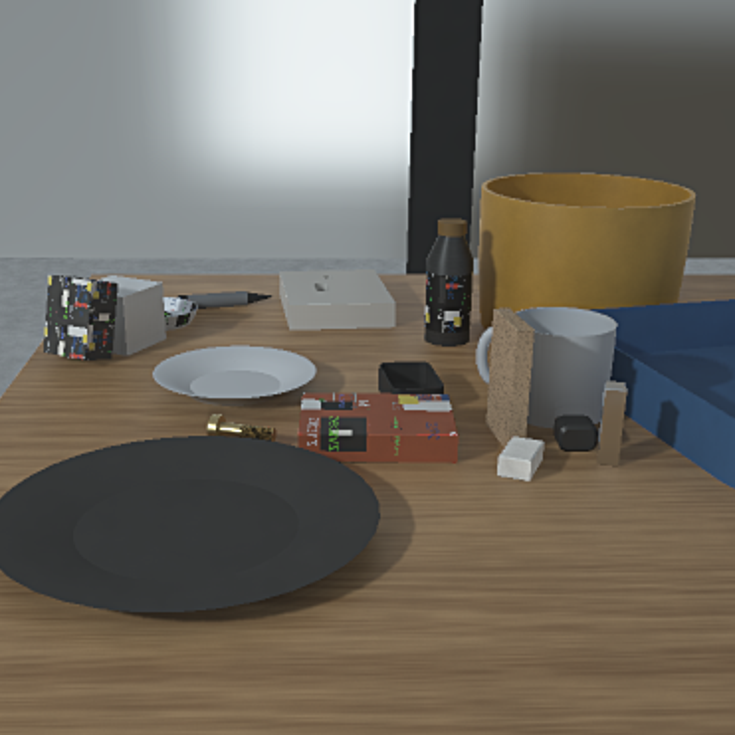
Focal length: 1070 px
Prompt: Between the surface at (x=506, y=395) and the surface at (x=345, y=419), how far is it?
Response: 13.3 centimetres

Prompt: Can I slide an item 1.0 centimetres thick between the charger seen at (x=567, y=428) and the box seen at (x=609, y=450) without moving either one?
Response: no

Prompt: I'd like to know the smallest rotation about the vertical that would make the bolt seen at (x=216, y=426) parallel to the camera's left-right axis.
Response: 15 deg

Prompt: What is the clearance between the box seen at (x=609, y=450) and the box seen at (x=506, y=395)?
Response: 5.9 centimetres

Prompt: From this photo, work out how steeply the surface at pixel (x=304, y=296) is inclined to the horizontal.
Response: 1 deg

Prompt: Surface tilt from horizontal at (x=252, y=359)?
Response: 25 deg

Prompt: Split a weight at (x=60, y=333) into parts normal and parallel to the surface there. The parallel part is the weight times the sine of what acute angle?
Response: 75 deg

